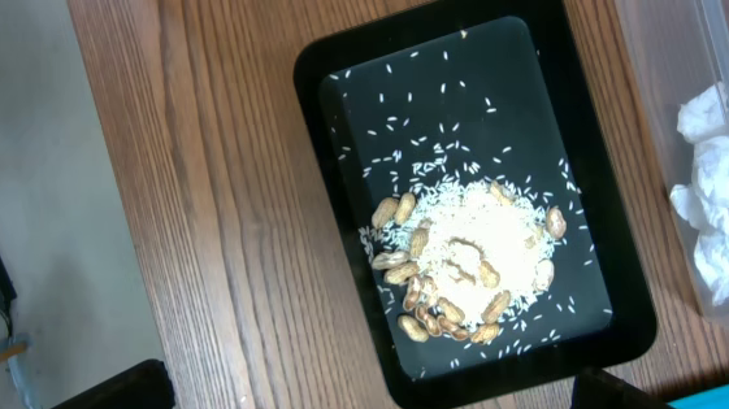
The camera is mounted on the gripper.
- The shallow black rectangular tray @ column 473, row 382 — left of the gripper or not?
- no
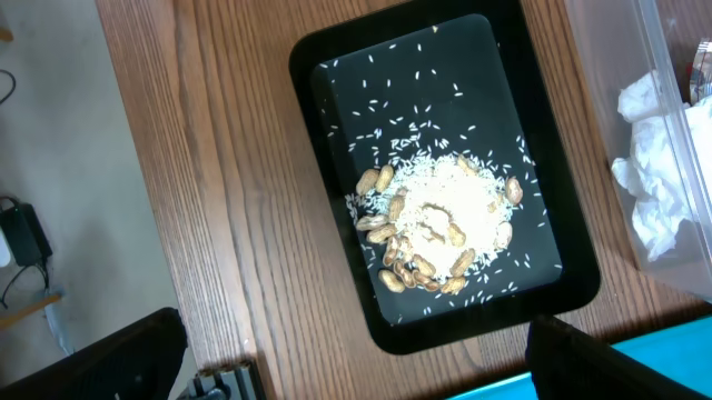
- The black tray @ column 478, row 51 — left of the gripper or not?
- no
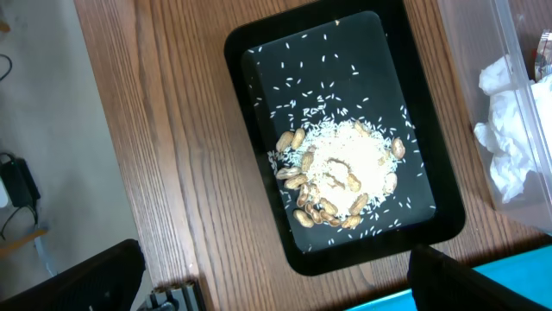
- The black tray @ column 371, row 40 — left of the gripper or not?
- no
